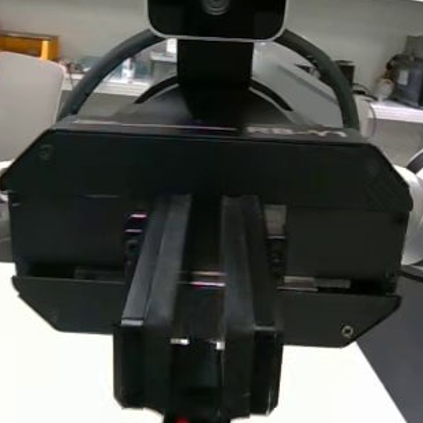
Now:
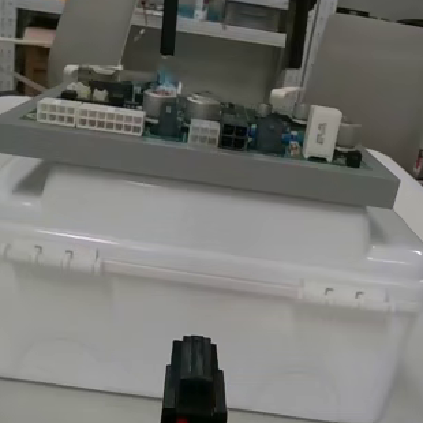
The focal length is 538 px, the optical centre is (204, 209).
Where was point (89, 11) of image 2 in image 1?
[13, 94]
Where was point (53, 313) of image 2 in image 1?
out of view
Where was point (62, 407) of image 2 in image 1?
out of view
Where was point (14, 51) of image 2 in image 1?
out of view
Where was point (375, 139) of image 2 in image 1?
hidden
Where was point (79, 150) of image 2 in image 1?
out of view
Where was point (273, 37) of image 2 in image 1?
hidden
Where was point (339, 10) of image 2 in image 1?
hidden
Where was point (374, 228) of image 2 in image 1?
out of view
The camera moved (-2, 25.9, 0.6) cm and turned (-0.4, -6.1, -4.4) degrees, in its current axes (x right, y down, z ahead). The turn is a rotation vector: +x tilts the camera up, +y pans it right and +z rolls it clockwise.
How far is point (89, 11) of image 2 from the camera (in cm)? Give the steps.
Match in image 1: (13, 94)
Lens distortion: small
With the camera's turn undone = (13, 94) rotated by (0.4, 6.1, 4.4) degrees = (84, 82)
Disparity in y = 82 − 11 = 71 px
Pixels from centre = 82 − 209 = -127 px
Depth = (focal length × move down − pixels from centre × move ahead) ÷ disparity = (538 × 25.9 − (-127) × 0.6) ÷ 71 = (13934.2 − (-76.2)) ÷ 71 = 14010.4 ÷ 71 = 197.3 cm
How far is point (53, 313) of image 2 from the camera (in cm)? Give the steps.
Match in image 1: out of view, so can't triangulate
Depth ≈ 28.4 cm
